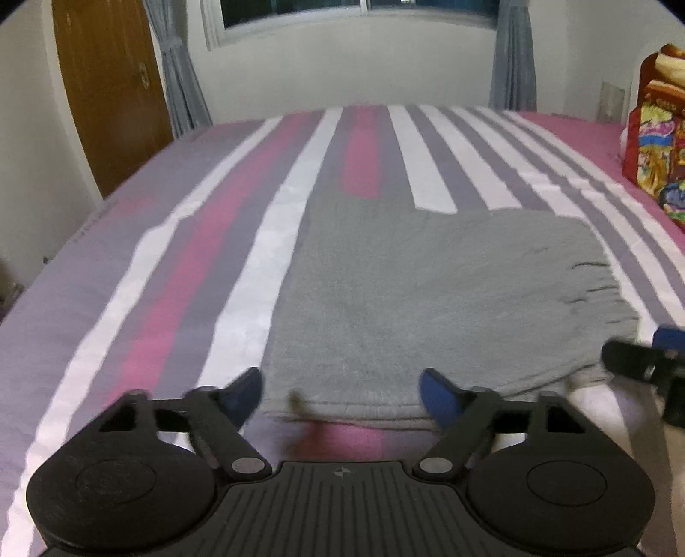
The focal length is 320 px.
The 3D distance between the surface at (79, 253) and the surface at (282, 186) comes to 397 mm.
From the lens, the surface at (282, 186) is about 509 mm away.
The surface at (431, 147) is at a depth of 597 mm.
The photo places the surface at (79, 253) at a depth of 436 mm.
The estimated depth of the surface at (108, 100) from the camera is 1457 mm.
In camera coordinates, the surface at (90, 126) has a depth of 1574 mm.
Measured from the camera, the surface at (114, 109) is 1513 mm away.
